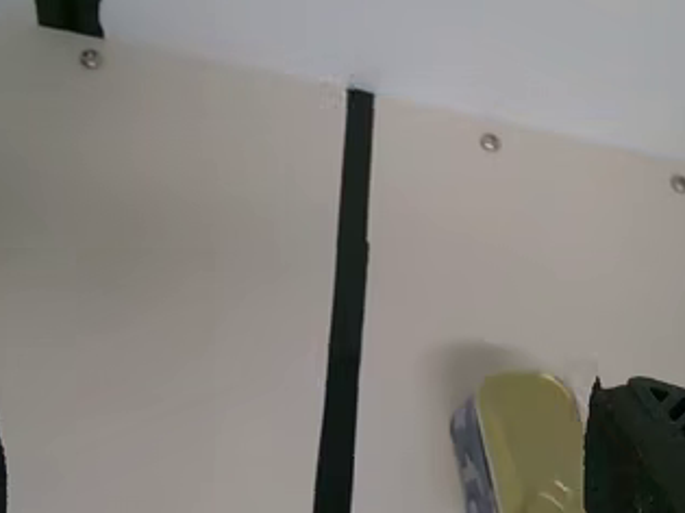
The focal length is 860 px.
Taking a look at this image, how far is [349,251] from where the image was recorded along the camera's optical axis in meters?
0.510

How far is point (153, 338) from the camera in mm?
455

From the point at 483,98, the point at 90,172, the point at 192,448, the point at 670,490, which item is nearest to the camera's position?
the point at 670,490

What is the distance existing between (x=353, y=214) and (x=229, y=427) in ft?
0.511

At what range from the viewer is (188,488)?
419 millimetres

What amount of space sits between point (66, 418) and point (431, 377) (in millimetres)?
198

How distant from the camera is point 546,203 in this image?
562 millimetres

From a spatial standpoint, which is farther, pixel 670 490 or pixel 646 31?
pixel 646 31

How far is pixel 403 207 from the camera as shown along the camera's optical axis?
1.751 ft

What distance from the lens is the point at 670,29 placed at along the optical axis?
514mm

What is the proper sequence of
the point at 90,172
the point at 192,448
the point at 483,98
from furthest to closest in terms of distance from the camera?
the point at 483,98 > the point at 90,172 > the point at 192,448

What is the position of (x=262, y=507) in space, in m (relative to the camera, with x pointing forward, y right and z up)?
(0.422, -0.041, -0.127)

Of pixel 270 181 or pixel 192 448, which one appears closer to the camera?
pixel 192 448

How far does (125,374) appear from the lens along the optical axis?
1.447 ft

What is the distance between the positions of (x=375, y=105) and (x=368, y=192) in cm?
6.9

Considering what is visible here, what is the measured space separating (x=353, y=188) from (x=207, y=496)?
211mm

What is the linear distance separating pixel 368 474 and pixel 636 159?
0.306 m

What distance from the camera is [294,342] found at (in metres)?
0.472

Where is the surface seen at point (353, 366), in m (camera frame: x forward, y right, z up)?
(0.473, 0.006, -0.062)

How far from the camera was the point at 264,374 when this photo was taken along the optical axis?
1.504 ft

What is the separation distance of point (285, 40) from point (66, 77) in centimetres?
13.4

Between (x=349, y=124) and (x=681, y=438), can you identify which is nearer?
(x=681, y=438)

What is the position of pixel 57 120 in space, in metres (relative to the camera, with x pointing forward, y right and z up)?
(0.510, -0.165, 0.078)
